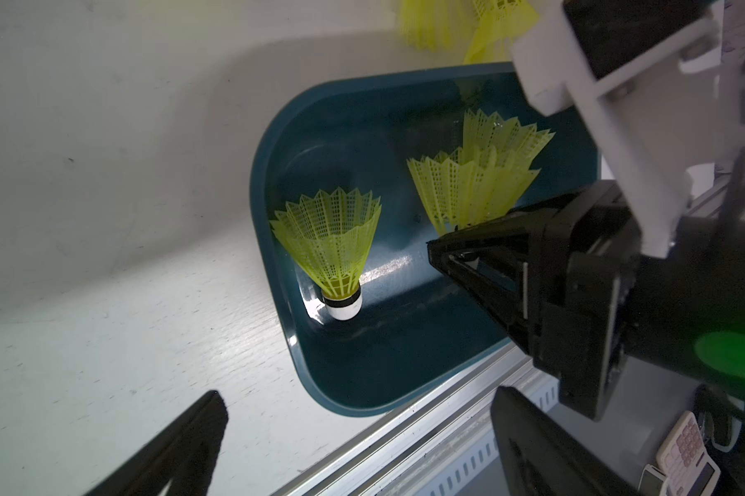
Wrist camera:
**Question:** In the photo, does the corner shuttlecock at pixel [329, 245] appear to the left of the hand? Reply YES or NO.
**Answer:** YES

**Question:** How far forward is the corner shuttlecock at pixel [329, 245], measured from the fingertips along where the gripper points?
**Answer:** It's 6.8 centimeters.

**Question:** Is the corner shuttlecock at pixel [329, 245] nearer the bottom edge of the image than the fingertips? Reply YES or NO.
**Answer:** NO.

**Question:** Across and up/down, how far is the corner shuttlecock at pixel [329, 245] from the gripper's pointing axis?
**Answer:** Go 1.8 centimeters left and 2.2 centimeters up.

